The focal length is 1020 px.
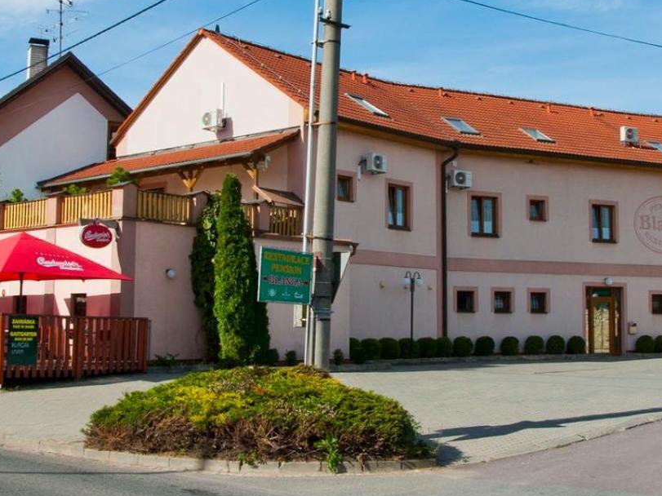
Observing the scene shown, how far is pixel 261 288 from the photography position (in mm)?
13273

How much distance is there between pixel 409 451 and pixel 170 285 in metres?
12.2

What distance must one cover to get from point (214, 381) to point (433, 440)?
3.08 meters

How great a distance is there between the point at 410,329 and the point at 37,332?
487 inches

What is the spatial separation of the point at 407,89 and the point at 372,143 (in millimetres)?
7598

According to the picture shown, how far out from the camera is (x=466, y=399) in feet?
60.1

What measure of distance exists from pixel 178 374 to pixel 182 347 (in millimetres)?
2210

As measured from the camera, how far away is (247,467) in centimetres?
1212

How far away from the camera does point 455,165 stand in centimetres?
3121

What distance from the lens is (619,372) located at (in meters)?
25.5

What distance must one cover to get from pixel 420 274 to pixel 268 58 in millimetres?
7920

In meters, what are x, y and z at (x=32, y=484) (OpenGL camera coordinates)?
(-3.09, -2.44, -10.82)

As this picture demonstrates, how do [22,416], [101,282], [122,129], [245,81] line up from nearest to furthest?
[22,416], [101,282], [245,81], [122,129]

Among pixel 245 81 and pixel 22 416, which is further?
pixel 245 81

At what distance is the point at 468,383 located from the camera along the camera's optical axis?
69.6 feet

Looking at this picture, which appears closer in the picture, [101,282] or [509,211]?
[101,282]

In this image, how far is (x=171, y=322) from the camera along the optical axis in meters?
23.8

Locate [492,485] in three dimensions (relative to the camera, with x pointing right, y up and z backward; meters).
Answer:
(1.79, -2.63, -11.31)

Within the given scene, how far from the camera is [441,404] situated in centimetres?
1770

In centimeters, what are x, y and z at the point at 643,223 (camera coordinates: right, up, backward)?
(1093, 87, -3509)

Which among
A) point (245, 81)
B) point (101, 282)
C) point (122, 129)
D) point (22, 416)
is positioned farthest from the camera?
point (122, 129)

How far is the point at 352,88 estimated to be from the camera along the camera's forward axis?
31203 mm

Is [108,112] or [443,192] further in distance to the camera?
[108,112]
